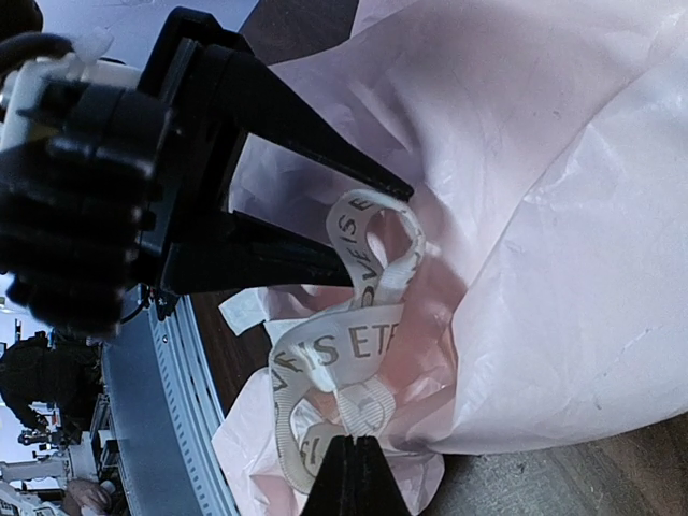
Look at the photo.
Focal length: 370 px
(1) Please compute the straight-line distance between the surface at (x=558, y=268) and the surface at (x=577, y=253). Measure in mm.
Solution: 6 millimeters
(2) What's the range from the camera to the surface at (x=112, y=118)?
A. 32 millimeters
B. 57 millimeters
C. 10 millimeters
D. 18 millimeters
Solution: A. 32 millimeters
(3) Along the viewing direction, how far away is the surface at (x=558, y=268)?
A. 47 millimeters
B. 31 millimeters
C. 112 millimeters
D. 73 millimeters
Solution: D. 73 millimeters
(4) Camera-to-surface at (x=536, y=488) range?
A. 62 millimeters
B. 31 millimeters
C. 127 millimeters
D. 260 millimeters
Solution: C. 127 millimeters
